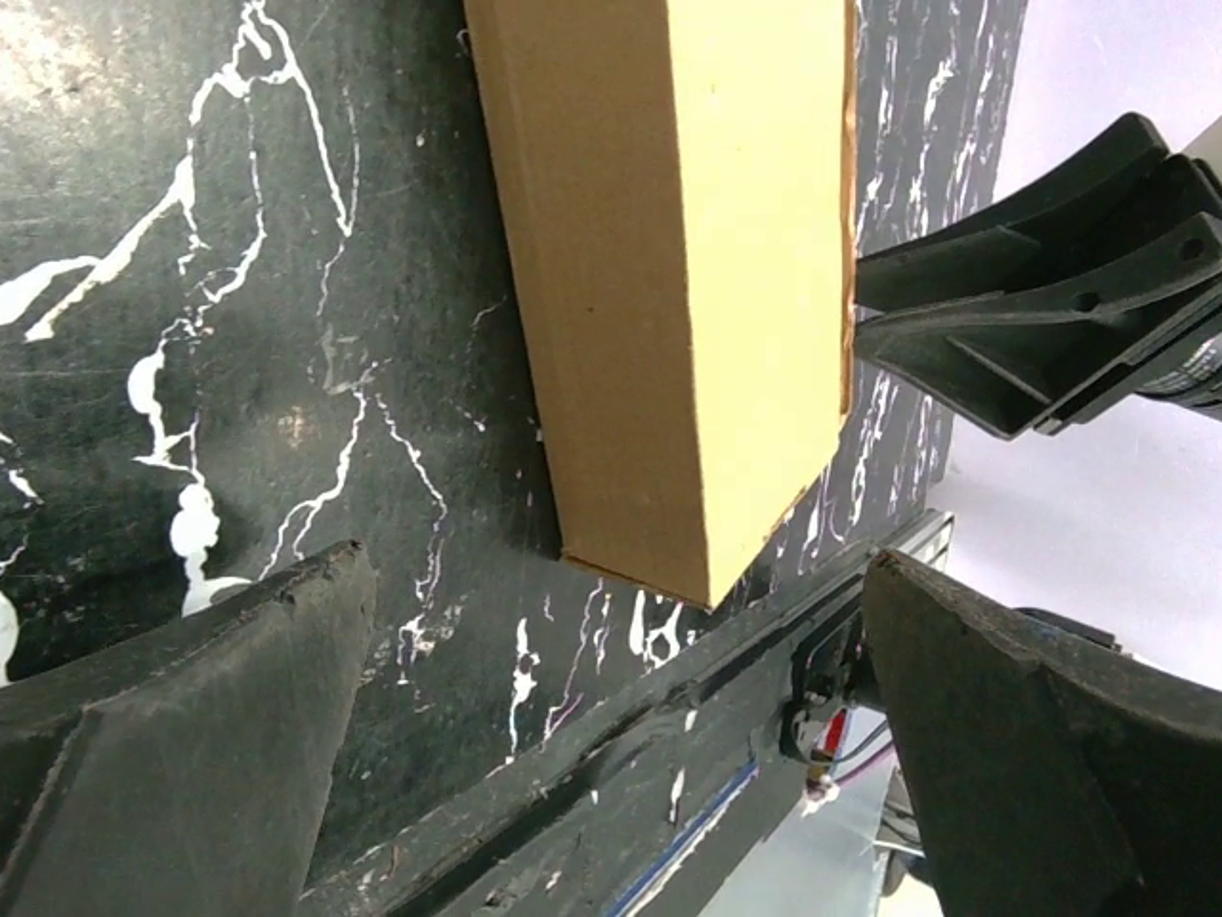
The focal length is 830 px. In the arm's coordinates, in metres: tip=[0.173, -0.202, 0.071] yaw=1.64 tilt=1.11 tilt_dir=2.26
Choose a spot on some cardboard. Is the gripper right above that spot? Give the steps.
Cardboard: pixel (669, 104)
Spot straight below the gripper: (382, 501)
Error right in the picture ≈ 0.032 m
Error up in the picture ≈ 0.079 m
Picture right, in the arm's axes = (cos(yaw), sin(yaw)) = (cos(1.64), sin(1.64)) = (-0.069, 0.998)
Picture up, in the arm's axes = (-sin(yaw), cos(yaw)) = (-0.998, -0.069)
Move = error right · picture right + error up · picture up = 0.032 · (-0.069, 0.998) + 0.079 · (-0.998, -0.069) = (-0.081, 0.026) m
Goal = tip + move = (0.173, -0.202) + (-0.081, 0.026) = (0.092, -0.176) m
Length of the move = √((-0.081)² + 0.026²) = 0.085 m
Lined up (within 0.02 m)? 0.085 ≥ 0.02, so no
